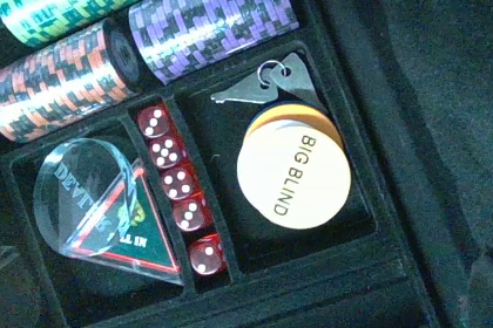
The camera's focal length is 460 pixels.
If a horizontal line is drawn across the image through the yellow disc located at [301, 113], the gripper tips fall below it.
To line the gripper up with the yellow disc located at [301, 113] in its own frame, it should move 0.024m right and 0.023m down.
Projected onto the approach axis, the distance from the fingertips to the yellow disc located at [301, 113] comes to 0.123m.
